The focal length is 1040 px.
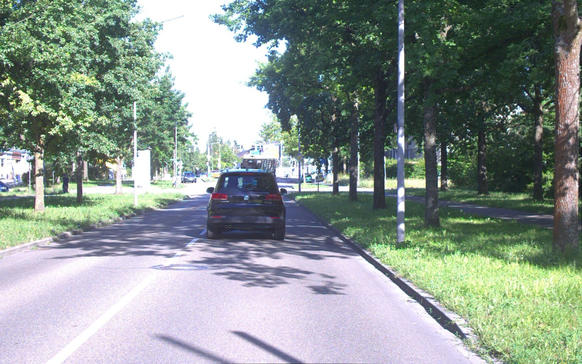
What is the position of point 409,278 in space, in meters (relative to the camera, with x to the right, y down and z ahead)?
(1.72, 1.42, 14.85)

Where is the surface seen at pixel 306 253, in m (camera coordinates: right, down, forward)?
(0.36, 1.54, 21.60)

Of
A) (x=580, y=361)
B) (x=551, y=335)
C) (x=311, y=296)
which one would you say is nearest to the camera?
(x=580, y=361)

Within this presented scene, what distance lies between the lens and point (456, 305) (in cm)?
1152

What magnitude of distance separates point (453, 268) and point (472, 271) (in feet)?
0.99

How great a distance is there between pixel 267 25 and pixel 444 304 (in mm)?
16618

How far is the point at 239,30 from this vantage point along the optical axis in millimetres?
26867

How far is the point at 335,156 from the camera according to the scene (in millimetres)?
64592

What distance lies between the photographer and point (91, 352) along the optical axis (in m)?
9.03

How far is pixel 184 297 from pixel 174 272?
344 centimetres

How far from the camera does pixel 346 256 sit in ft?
67.7

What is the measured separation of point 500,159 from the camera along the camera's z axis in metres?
69.6

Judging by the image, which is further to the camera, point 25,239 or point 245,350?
point 25,239

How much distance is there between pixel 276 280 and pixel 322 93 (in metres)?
37.6

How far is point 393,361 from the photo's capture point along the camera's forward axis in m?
8.83

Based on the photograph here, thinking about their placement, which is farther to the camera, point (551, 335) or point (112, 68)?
point (112, 68)

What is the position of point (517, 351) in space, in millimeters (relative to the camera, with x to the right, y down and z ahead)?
(1960, 1472, 8893)

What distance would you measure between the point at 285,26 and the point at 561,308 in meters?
16.6

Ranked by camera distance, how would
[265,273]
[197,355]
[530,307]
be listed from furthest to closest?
[265,273] → [530,307] → [197,355]

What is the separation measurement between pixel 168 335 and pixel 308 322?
1711mm

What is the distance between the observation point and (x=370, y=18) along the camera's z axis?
2429cm

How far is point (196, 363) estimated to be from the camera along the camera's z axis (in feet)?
28.2

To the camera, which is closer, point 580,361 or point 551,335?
point 580,361
